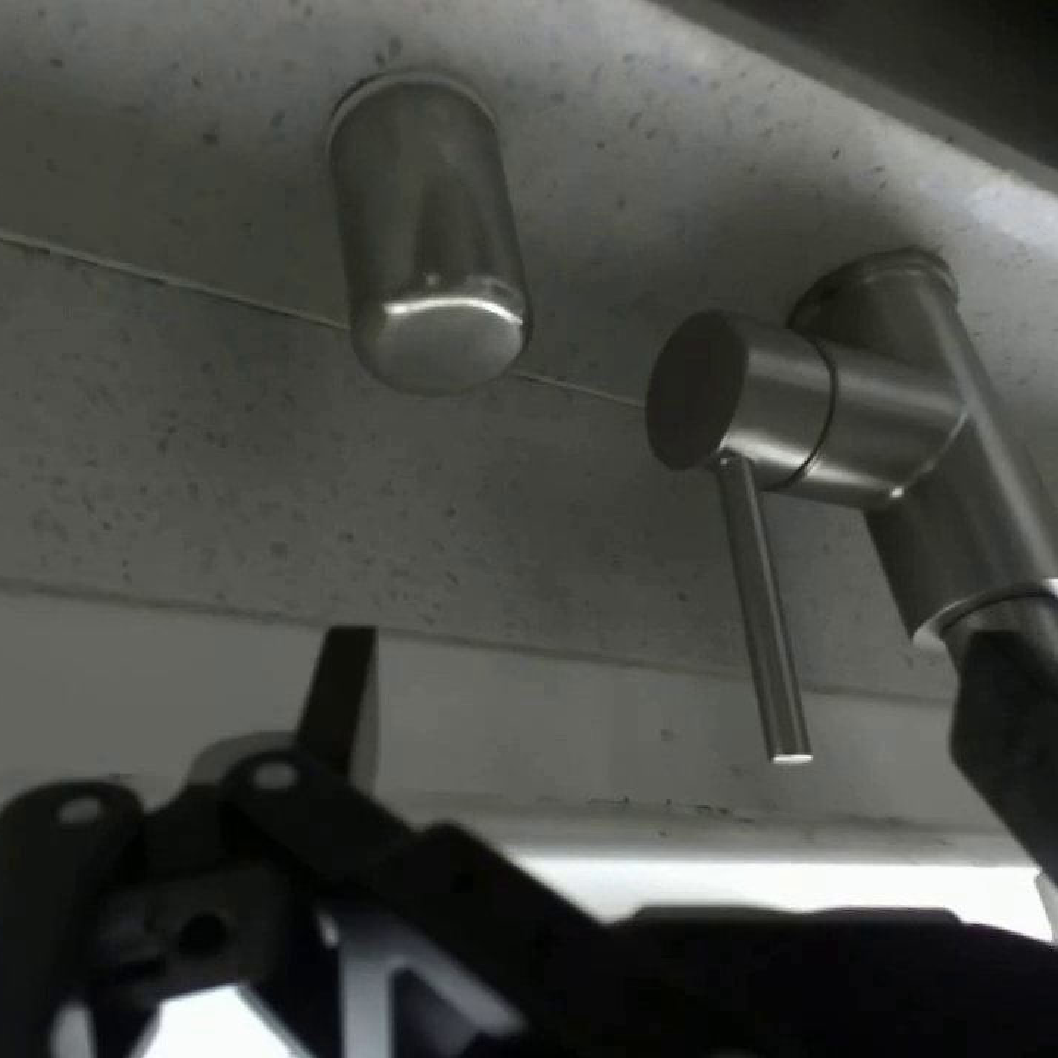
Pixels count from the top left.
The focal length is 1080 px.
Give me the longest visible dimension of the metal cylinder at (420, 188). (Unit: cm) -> about 8.0 cm
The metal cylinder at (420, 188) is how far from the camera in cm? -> about 25.2 cm
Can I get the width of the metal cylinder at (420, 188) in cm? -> about 4.1 cm
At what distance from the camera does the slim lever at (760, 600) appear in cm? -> about 26.6 cm
